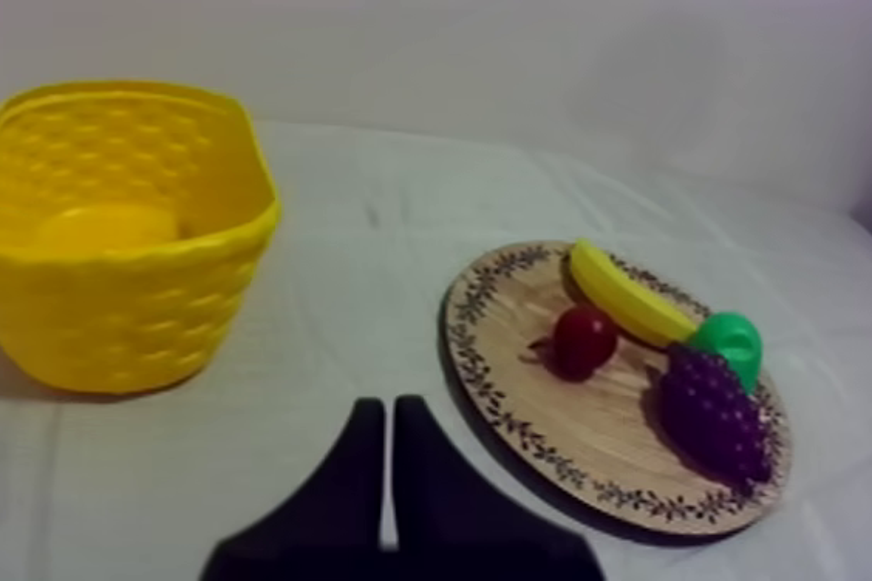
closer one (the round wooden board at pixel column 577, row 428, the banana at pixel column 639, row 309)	the round wooden board
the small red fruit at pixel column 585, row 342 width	5.3 centimetres
